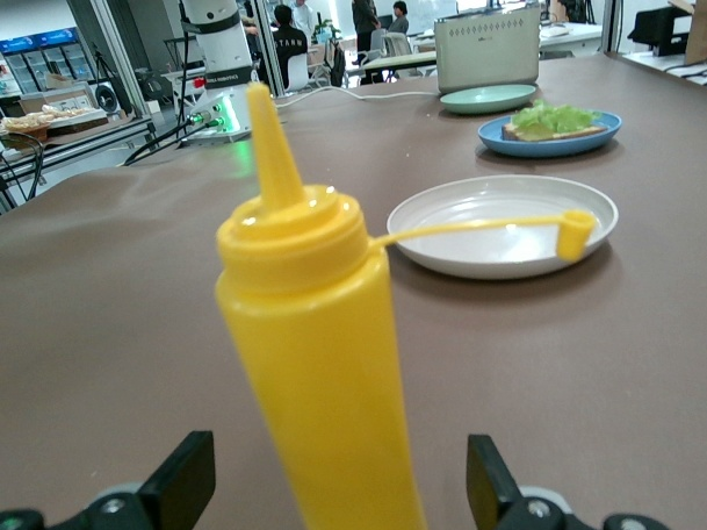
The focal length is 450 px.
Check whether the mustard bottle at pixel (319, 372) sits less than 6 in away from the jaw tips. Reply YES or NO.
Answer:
YES
